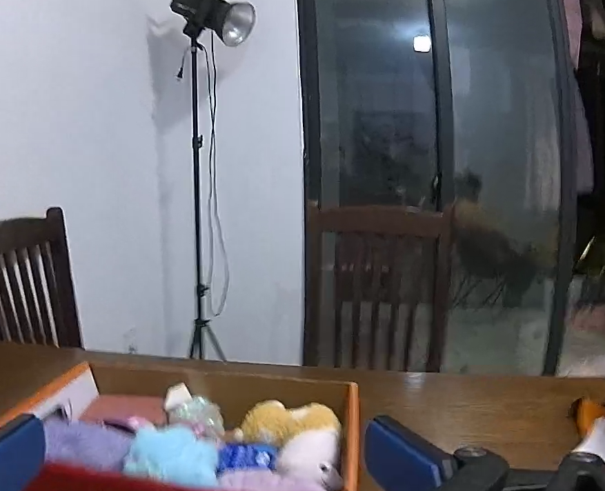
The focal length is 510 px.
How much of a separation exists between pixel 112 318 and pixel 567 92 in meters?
2.095

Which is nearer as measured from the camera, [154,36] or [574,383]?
[574,383]

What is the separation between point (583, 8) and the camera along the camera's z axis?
2.465m

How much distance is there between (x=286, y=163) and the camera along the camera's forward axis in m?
2.082

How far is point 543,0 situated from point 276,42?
4.116 feet

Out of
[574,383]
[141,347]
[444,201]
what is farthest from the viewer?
[444,201]

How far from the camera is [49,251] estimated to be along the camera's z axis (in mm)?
1221

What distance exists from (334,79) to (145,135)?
2.736 feet

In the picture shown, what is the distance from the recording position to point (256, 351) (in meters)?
2.189

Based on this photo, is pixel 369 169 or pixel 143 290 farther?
pixel 369 169

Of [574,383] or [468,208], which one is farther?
[468,208]

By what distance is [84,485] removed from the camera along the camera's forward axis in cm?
34.9

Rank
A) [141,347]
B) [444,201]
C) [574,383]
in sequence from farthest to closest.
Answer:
[444,201], [141,347], [574,383]

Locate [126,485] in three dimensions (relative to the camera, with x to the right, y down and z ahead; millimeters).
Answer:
(-131, 184, 345)

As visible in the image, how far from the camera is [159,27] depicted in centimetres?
199.5

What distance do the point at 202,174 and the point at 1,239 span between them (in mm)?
1139

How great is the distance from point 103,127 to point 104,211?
289 millimetres

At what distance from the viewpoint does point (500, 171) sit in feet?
6.958

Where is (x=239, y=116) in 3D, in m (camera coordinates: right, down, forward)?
(-0.245, -0.535, 2.060)

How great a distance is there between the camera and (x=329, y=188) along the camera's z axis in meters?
2.207

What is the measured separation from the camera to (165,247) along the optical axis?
214.8cm

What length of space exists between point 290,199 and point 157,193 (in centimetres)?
55.5

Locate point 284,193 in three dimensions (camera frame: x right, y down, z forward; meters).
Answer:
(-0.071, -0.213, 2.096)
